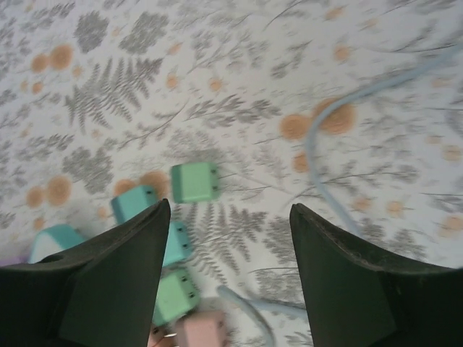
how far is the small green box-shaped plug at (195,180) off the gripper centerline, left or right? Give it in millimeters. No need to be exact.
37 mm to the left
Determine whether the dusty-pink cube plug at (201,329) is within 300 mm of the end-effector fingertips. Write 1 for yes and 0 for no.
1
Quick one: depth of the small green box-shaped plug at (195,180)? Give it in millimeters. No need to be exact.
about 295 mm
